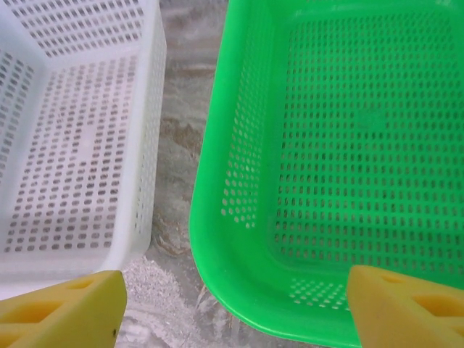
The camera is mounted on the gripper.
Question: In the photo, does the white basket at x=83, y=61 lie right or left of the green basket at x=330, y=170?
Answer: left

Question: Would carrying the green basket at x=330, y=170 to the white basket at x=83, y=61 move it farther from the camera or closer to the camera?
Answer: farther

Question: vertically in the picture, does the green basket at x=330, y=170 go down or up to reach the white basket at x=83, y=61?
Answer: up

